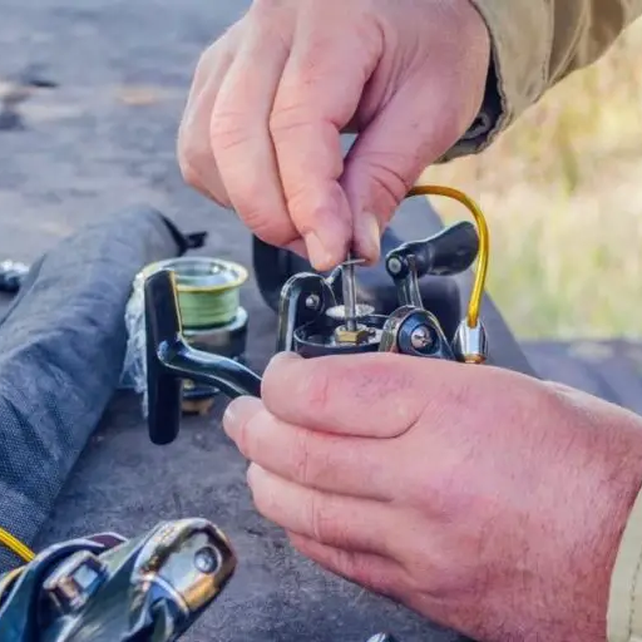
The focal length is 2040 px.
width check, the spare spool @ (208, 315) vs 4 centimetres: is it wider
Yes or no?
Yes.

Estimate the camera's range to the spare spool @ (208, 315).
66 centimetres.

